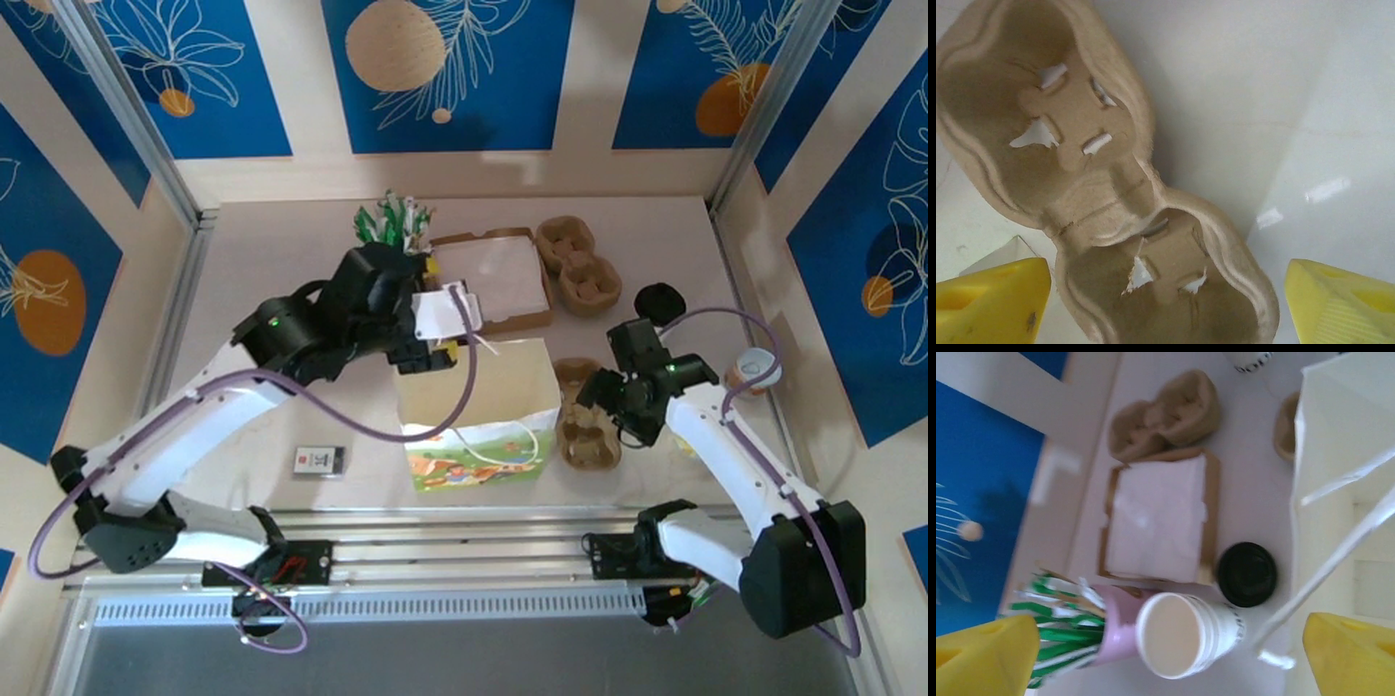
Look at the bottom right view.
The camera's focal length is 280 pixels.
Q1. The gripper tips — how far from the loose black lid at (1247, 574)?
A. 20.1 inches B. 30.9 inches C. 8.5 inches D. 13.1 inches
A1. D.

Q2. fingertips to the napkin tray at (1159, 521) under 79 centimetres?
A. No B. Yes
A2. B.

